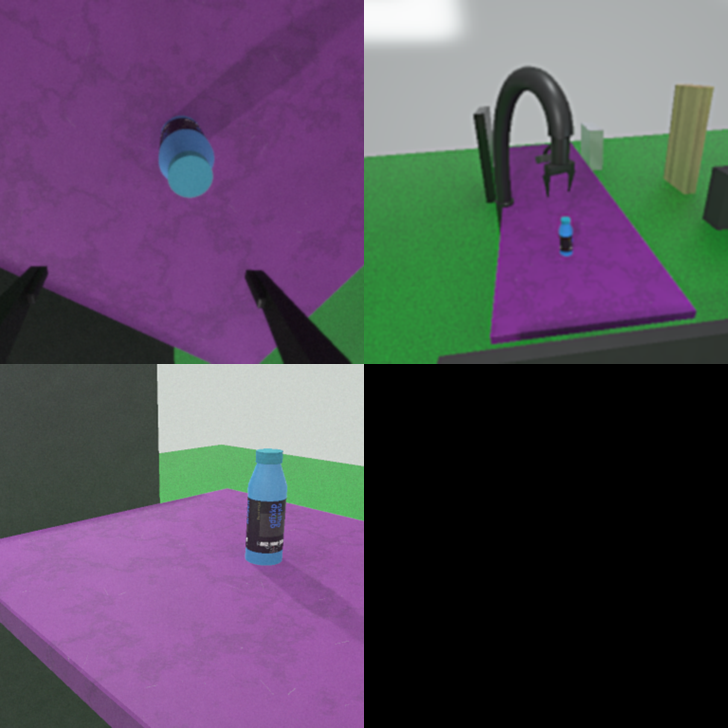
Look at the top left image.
(1) Please say whether the bottle lies to the right of the robot's hand.
Solution: Yes
(2) If the end effector travels 2 inches straight along where it's pointed, does it stop short of the bottle?
Solution: Yes
